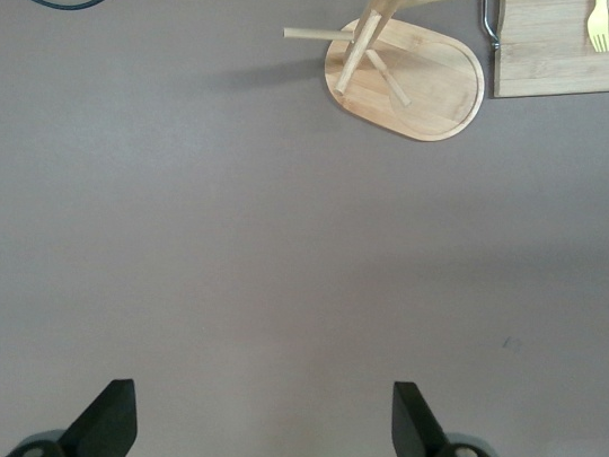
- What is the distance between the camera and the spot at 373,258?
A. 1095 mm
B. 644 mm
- B
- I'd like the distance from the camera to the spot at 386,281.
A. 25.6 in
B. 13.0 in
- A
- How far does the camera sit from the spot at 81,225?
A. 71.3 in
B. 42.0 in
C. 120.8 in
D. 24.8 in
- D
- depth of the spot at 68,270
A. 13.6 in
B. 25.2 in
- B
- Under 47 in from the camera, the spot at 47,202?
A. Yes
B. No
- A
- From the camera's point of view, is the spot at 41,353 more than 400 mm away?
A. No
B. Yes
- B
